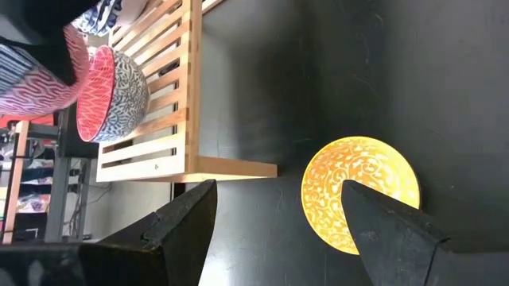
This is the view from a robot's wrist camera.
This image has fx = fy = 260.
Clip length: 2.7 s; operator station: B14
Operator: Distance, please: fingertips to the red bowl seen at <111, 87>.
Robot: Distance is 26.1 cm.
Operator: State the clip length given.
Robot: 2.7 s
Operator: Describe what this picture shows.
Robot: Black gripper fingers are open near a yellow patterned dish on a dark surface, beside a slatted wooden rack with patterned bowls at the upper left.
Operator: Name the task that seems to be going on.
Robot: Possibly placing bowls in a rack
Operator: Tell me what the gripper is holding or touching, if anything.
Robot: The gripper's open fingers don't appear to be holding anything.
